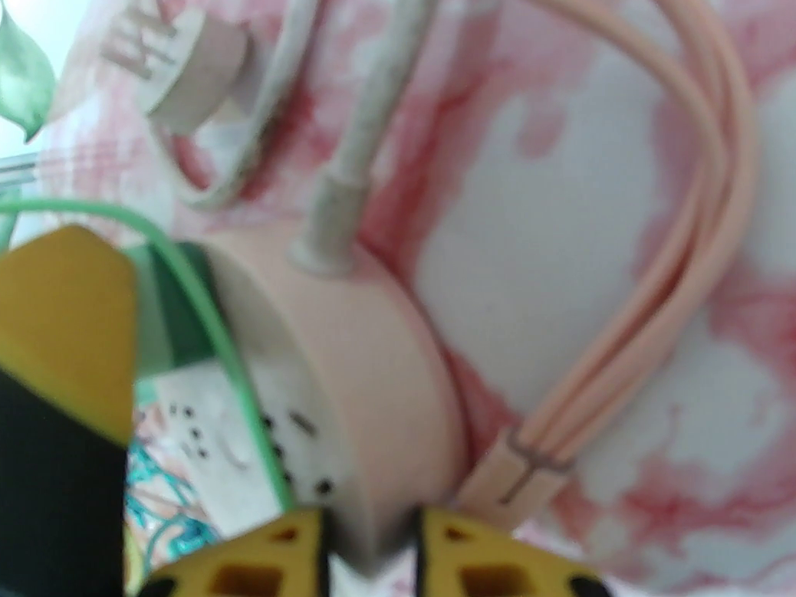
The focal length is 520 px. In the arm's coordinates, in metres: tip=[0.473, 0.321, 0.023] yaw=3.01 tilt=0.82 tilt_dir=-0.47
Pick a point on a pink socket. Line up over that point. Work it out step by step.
Pink socket: pixel (374, 371)
Going straight down, the gripper lands at: (385, 538)
Error right in the image ≈ -0.006 m
Error up in the image ≈ 0.032 m
Image right, in the arm's axes = (cos(yaw), sin(yaw)) = (cos(3.01), sin(3.01)) = (-0.991, 0.131)
Image up, in the arm's axes = (-sin(yaw), cos(yaw)) = (-0.131, -0.991)
Move = error right × image right + error up × image up = -0.006 × (-0.991, 0.131) + 0.032 × (-0.131, -0.991) = (0.002, -0.032) m
New position = tip + move = (0.473, 0.321) + (0.002, -0.032) = (0.475, 0.289) m
Length of the move = √(0.002² + (-0.032)²) = 0.032 m
Already lined up (within 0.02 m)? 0.032 ≥ 0.02, so no
